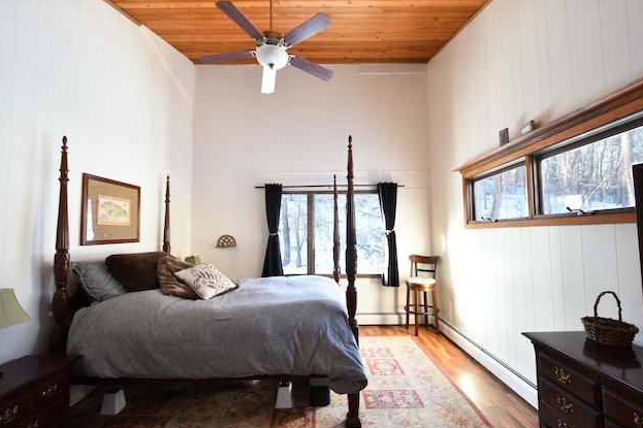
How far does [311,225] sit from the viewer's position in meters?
4.34

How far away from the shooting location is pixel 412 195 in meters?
4.32

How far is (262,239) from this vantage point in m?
4.26

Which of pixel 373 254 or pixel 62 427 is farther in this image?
pixel 373 254

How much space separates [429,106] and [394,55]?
89 centimetres

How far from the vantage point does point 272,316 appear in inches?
76.8

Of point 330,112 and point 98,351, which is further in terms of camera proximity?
point 330,112

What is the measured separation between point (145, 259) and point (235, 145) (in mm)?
2266

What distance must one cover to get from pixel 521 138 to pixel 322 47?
2.77 m

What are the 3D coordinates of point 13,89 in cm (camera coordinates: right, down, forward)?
(-199, -81, 187)

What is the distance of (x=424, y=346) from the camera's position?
3.38 m

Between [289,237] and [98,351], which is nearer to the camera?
[98,351]

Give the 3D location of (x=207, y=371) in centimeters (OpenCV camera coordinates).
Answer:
(-73, 102, 187)

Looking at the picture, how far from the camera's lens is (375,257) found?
14.2ft

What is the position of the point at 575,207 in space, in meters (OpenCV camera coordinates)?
(1.73, -0.04, 2.01)

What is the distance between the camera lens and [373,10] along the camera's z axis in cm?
322

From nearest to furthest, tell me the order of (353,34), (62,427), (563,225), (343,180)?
(62,427) → (563,225) → (353,34) → (343,180)

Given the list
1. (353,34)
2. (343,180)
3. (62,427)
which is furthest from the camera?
(343,180)

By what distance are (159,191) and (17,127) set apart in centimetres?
165

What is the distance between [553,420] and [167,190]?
153 inches

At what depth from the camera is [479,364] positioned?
292cm

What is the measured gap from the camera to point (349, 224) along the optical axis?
238 centimetres

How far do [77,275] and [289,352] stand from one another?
1.69m
